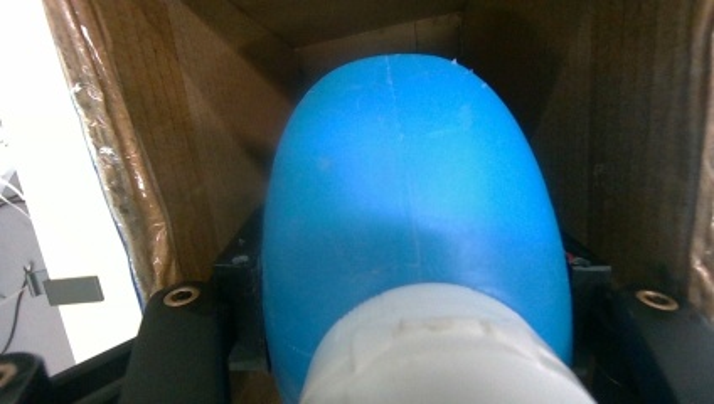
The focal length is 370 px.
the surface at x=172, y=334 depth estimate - 6 cm
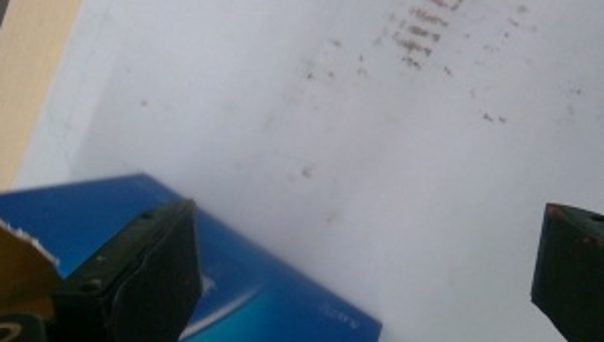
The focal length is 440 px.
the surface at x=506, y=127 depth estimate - 33 cm
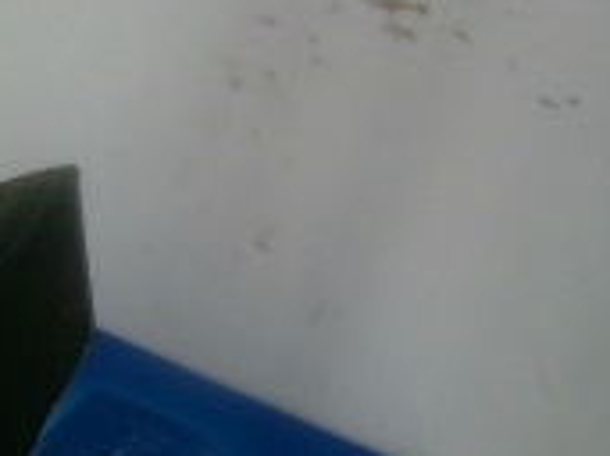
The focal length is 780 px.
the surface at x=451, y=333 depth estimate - 37 cm
